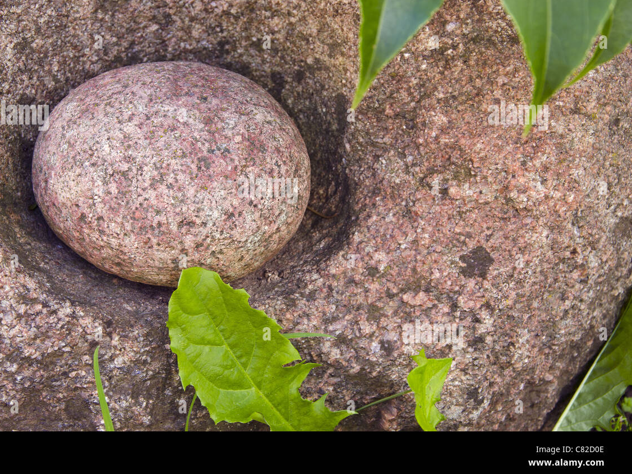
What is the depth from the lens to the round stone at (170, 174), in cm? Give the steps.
Opposite edges: (31, 174), (310, 174)
Real size across the view ≈ 15.9 cm
Size in the image = 310 - 31 = 279 px
Focal length ≈ 1560 px
Distance = focal length * real size / size in the image = 1560 * 15.9 / 279 = 88.9 cm
